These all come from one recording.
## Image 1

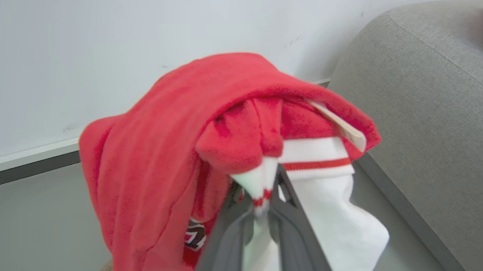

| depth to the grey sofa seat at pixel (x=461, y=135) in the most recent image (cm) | 34.3 |
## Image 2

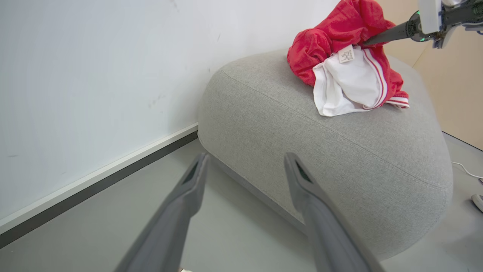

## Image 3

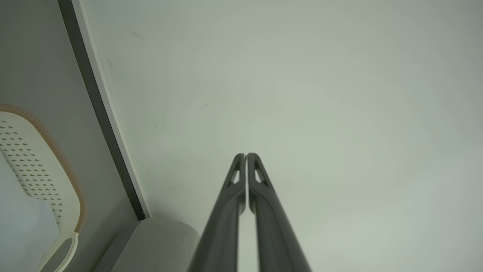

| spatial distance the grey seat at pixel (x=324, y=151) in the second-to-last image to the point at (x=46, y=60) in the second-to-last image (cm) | 48.8 |
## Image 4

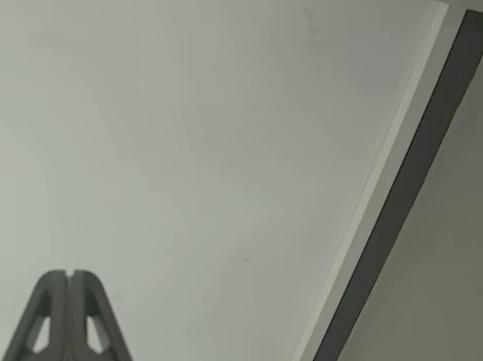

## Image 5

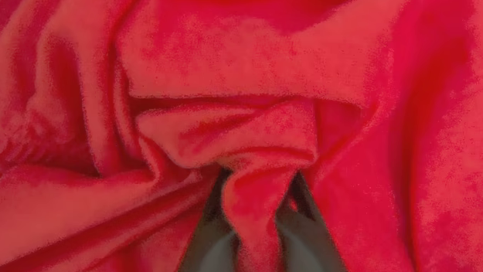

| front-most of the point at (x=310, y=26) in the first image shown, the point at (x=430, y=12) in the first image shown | point at (x=430, y=12) in the first image shown |
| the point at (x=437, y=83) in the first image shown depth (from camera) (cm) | 36.9 |
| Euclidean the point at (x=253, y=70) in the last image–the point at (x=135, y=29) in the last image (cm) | 2.8 |
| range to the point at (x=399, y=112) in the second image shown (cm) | 36.5 |
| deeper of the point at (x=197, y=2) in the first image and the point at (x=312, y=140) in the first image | point at (x=197, y=2) in the first image |
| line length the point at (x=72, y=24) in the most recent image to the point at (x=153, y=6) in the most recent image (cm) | 1.8 |
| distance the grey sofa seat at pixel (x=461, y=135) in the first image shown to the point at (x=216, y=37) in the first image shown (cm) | 44.4 |
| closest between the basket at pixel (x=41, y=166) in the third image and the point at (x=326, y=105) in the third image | basket at pixel (x=41, y=166) in the third image |
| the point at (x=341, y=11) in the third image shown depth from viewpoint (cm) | 45.8 |
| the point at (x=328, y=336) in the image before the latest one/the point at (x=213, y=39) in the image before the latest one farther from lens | point at (x=328, y=336) in the image before the latest one |
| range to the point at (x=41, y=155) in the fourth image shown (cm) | 55.5 |
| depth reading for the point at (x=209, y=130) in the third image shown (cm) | 63.1 |
